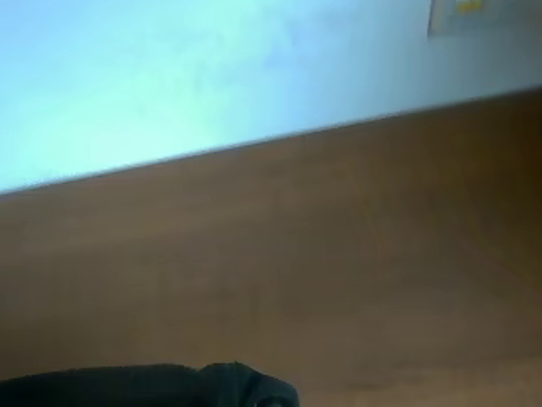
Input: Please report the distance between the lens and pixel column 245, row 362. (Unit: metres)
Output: 0.612
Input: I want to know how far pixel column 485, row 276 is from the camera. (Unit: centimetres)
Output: 66.5
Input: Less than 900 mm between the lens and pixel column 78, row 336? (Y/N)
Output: Y.
